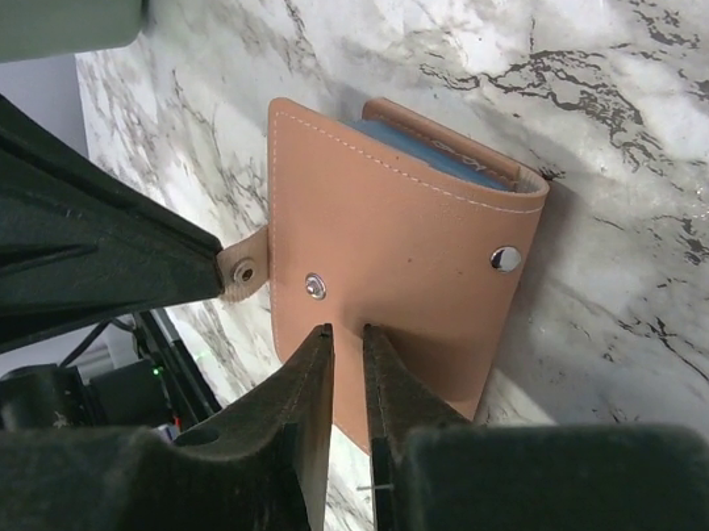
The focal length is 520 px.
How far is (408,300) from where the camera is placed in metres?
0.134

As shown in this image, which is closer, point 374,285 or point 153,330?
point 374,285

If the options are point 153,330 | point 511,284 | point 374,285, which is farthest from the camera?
point 153,330

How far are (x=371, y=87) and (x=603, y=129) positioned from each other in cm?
7.6

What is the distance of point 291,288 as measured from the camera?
172 millimetres

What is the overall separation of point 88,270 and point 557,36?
134 mm

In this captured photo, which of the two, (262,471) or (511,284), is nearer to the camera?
(262,471)

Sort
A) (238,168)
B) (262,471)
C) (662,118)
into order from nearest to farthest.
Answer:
(262,471) → (662,118) → (238,168)

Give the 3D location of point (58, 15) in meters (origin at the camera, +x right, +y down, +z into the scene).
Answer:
(-0.150, -0.127, 0.264)

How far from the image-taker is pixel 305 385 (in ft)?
0.324

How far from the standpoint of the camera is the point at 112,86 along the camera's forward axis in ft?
1.317

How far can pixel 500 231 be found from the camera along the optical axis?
0.364 feet

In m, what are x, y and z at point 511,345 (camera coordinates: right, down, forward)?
(0.043, 0.022, 0.140)

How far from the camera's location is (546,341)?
129 mm

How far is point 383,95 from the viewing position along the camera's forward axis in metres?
0.156

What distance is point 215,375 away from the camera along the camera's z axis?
0.375 m

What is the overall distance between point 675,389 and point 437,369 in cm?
5.6

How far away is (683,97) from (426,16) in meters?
0.069

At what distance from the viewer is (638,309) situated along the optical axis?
10.8cm

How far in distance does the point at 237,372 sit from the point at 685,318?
28.0 cm

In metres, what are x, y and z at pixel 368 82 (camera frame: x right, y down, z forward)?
(0.005, -0.057, 0.160)

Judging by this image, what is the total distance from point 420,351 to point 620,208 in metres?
0.061
